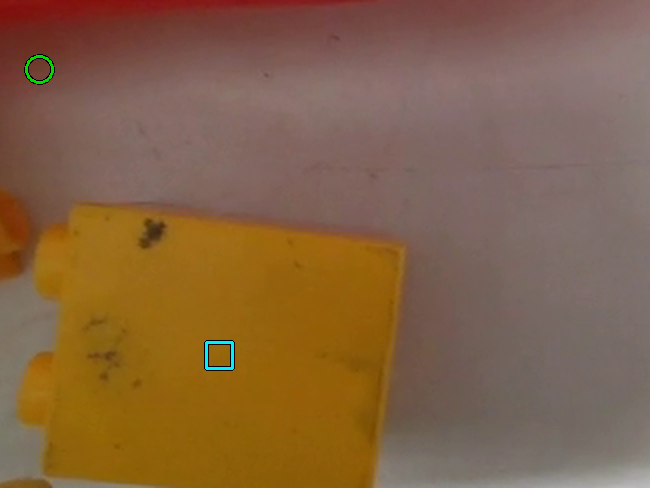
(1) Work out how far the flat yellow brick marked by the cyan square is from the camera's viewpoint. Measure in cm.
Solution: Approximately 9.5 cm
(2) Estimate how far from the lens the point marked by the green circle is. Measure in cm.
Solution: Approximately 12.6 cm
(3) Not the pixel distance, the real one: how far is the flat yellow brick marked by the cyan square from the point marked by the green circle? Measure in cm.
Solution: Approximately 5.9 cm
